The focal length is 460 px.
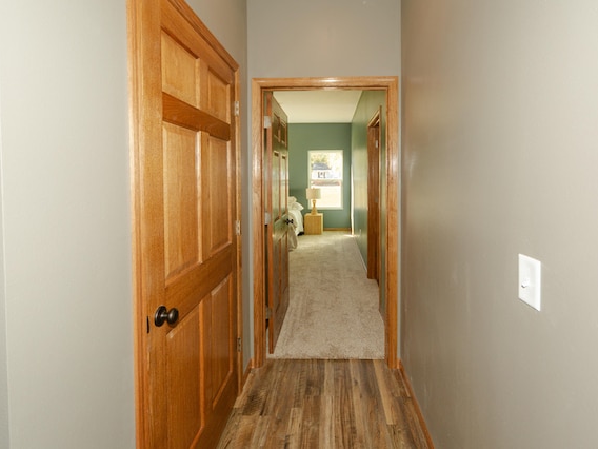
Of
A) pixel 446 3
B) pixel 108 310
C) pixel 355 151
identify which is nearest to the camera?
pixel 108 310

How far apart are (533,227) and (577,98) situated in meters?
0.33

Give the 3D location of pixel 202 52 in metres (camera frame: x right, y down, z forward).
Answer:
(-0.43, -0.76, 2.05)

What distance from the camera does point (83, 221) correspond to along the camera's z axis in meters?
1.12

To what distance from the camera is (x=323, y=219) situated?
37.5ft

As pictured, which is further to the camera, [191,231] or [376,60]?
[376,60]

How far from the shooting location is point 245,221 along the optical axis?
10.1ft

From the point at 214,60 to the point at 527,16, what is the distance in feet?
5.01

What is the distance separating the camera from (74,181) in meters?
1.08

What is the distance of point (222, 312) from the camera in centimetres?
244

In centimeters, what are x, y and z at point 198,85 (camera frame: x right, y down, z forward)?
(-43, -60, 199)

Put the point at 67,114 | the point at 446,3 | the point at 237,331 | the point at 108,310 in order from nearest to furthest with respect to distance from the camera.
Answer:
the point at 67,114 → the point at 108,310 → the point at 446,3 → the point at 237,331

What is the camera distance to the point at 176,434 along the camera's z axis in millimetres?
1735

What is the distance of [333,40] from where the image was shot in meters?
3.16

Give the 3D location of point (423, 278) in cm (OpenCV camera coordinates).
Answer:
(67, 29, 244)

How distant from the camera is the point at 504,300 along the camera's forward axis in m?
1.28

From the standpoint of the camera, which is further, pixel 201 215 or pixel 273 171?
pixel 273 171

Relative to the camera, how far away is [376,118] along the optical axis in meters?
5.15

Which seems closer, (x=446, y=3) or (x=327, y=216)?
(x=446, y=3)

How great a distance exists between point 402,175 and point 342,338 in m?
1.52

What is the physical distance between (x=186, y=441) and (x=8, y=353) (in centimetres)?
118

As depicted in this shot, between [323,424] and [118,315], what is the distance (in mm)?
1602

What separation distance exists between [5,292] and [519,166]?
1182mm
